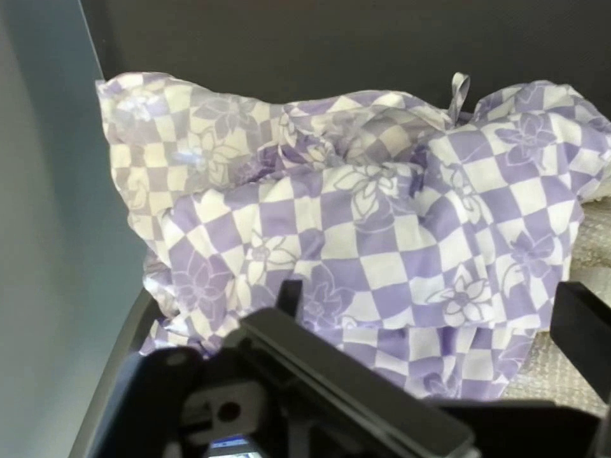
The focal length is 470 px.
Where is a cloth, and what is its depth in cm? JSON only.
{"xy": [372, 198], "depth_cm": 18.7}
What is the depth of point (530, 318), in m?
0.195
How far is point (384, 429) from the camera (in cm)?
7.8
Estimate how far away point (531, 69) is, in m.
0.251
